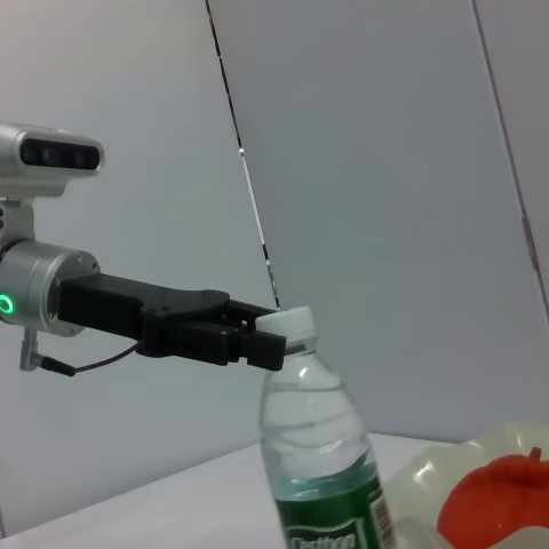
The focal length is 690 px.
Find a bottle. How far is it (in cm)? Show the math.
Pixel: (317, 451)
Opposite edges: (262, 449), (362, 423)
Span in the image = sqrt((362 - 262)^2 + (449 - 423)^2) = 103 px
True span ≈ 5.7 cm
Depth = focal length * true span / span in the image = 690 * 5.7 / 103 = 38.2 cm
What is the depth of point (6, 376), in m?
0.794
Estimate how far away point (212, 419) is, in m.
0.886
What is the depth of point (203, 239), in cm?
90.0
